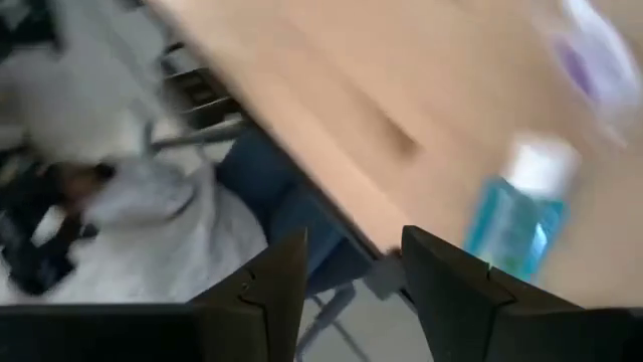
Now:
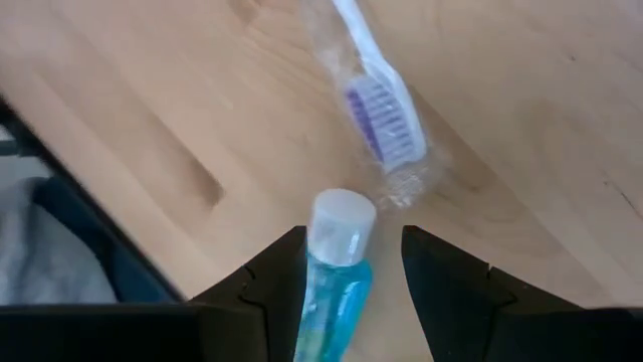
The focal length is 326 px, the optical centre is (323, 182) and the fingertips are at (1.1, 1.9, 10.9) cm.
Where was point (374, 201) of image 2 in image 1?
[576, 145]
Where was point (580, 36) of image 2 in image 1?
out of view
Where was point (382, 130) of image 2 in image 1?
[599, 76]
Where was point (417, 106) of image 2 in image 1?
[634, 52]
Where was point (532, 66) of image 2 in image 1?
out of view
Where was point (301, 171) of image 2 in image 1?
[499, 122]
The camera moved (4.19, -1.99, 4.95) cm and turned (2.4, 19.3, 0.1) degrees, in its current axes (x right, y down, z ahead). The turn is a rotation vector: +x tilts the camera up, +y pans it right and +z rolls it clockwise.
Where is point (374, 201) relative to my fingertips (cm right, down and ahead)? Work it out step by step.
Match in image 1: (576, 145)
Lens distortion: small
With the camera's turn undone = (576, 145) rotated by (-2.4, -19.3, -0.1) degrees = (432, 164)
Parallax in x = 432 - 374 = 58 px
Pixels from centre = 432 - 323 = 109 px
Depth = (focal length * move right - pixels from centre * move ahead) / parallax = (326 * 4.19 - 109 * 4.95) / 58 = (1365.94 - 539.55) / 58 = 826.39 / 58 = 14.2 cm
Right of the camera = (x - centre x) * depth / focal length = (374 - 323) * 14.2 / 326 = 2.2 cm
Down from the camera = (y - centre y) * depth / focal length = (201 - 182) * 14.2 / 326 = 0.8 cm
From the fingertips = (right, down, depth) - fingertips = (2.2, 0.8, 14.2) - (1.1, 1.9, 10.9) = (1.1, -1.1, 3.3) cm
Between the fingers? no
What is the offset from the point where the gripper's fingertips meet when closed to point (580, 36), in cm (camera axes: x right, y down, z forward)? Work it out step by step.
Match in image 1: out of view, so can't triangulate
Estimated depth ≈ 9.1 cm
Right of the camera = (x - centre x) * depth / focal length = (580 - 323) * 9.1 / 326 = 7.2 cm
Down from the camera = (y - centre y) * depth / focal length = (36 - 182) * 9.1 / 326 = -4.1 cm
From the fingertips = (right, down, depth) - fingertips = (7.2, -4.1, 9.1) - (1.1, 1.9, 10.9) = (6.1, -6.0, -1.8) cm
Between the fingers? no
